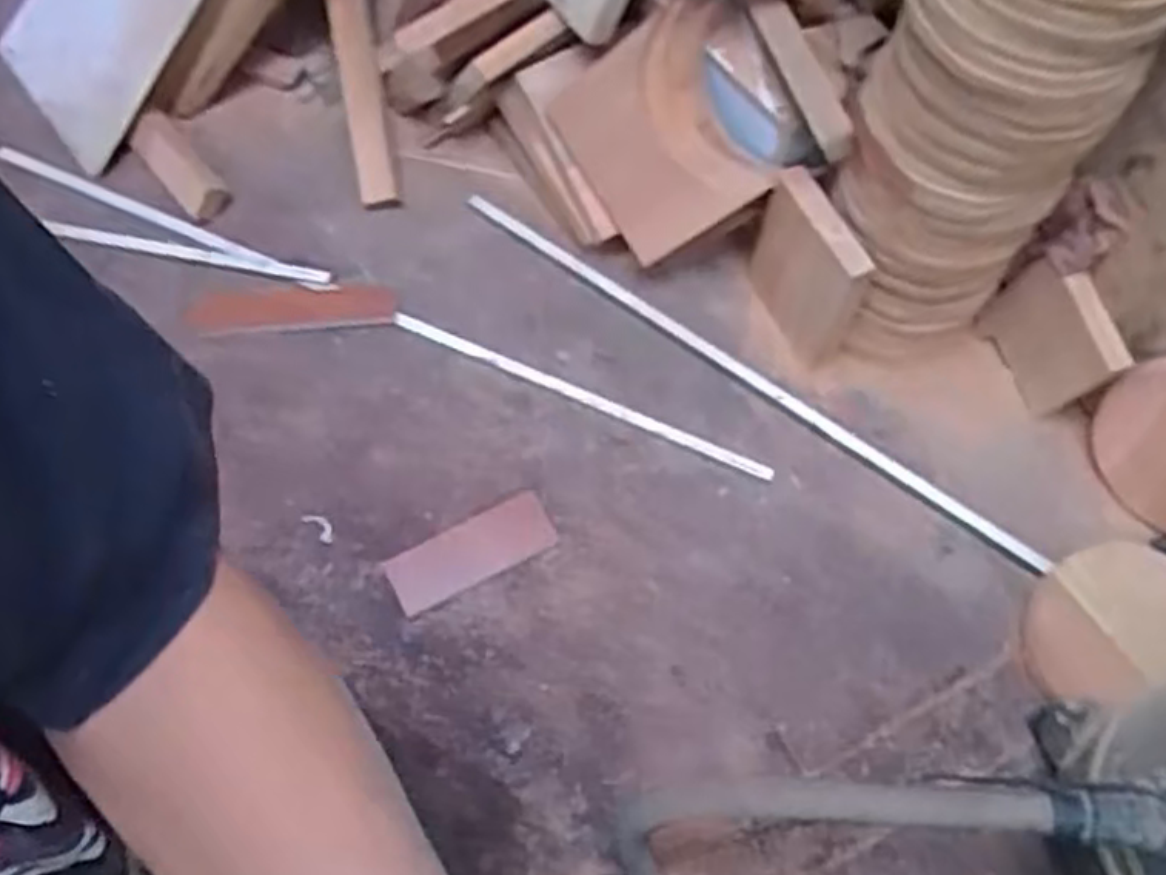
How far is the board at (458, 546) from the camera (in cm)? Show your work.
Opposite edges: (394, 592), (547, 514)
Actual size ≈ 21.8 cm
Size in pixels = √((547 - 394)² + (592 - 514)²) = 172 px
Focal length ≈ 1060 px
Distance = focal length · actual size / size in pixels = 1060 · 21.8 / 172 = 134.3 cm
